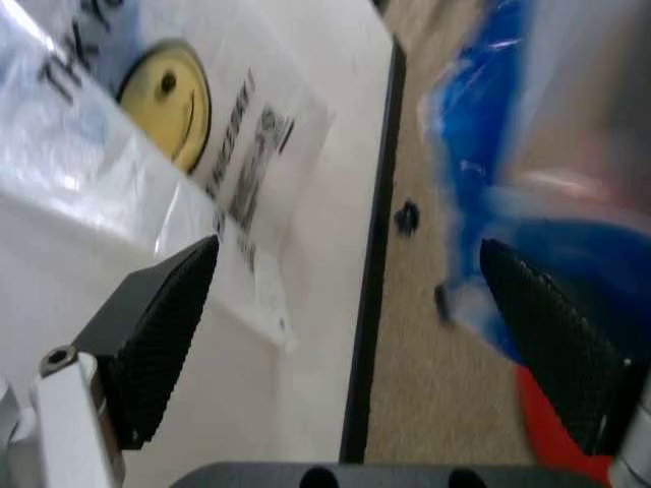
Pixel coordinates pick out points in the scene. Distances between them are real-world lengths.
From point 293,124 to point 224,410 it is eleven inches.
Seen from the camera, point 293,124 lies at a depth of seventeen inches.
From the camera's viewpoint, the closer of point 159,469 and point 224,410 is point 159,469.
